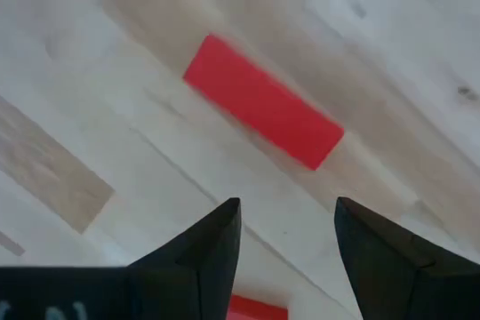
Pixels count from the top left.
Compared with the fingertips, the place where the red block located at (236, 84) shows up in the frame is higher.
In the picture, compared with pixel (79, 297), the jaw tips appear higher.
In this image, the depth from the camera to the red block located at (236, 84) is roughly 6 in.
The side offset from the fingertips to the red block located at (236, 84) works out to 1 in left.
